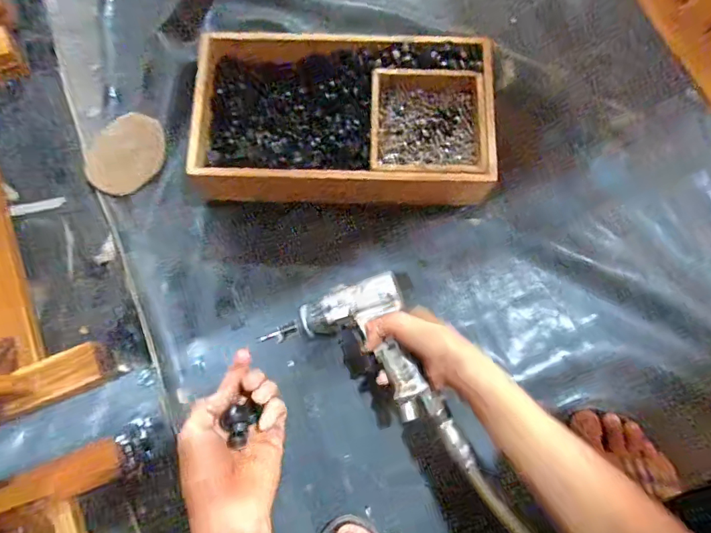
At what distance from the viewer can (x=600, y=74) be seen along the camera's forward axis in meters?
0.642

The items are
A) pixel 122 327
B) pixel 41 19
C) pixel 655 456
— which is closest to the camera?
pixel 655 456

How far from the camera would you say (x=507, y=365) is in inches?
22.10

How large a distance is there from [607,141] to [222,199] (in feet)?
1.717

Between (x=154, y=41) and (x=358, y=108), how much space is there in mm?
299

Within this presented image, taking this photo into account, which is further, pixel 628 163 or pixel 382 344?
pixel 628 163

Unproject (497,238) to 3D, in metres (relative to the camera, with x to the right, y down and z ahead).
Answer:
(0.188, -0.038, 0.601)

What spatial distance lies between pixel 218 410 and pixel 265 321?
0.201m

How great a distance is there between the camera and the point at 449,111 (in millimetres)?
586

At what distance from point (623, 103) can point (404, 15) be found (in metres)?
0.341

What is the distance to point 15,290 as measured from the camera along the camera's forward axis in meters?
0.564

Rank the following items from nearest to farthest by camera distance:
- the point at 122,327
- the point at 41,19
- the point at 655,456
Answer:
the point at 655,456 → the point at 122,327 → the point at 41,19

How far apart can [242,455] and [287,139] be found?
38.8cm

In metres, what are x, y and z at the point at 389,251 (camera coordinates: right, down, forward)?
(0.045, -0.020, 0.606)

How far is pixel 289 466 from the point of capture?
1.776ft

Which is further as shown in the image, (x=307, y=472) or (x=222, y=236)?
(x=222, y=236)

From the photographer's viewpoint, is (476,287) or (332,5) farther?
(332,5)

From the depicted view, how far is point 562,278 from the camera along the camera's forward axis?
59.0 centimetres

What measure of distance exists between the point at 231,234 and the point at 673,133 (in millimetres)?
619

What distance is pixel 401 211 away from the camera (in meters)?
0.607

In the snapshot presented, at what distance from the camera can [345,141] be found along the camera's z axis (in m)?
0.577

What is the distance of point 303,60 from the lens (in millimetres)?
596

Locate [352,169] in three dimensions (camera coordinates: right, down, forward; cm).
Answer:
(-0.3, -11.8, 55.7)
